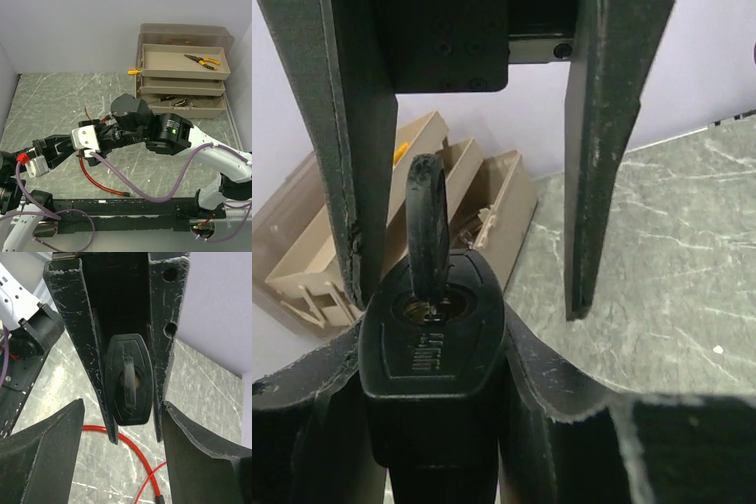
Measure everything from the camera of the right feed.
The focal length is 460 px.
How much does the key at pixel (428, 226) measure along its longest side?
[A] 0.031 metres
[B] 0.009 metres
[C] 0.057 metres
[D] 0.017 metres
[A]

